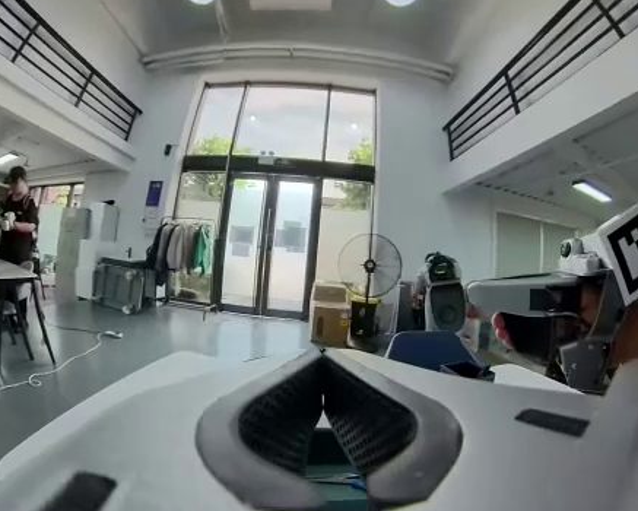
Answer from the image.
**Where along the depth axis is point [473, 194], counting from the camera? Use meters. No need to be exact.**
3.6 m

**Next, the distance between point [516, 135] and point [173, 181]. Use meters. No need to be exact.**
5.1 m

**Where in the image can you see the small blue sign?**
[154, 194]

